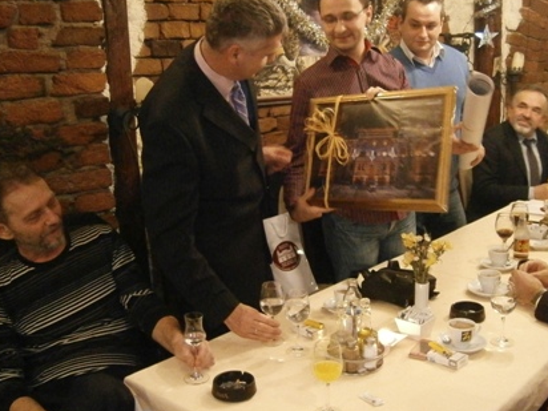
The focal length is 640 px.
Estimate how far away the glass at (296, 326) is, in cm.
167.8
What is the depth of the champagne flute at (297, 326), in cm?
167.8
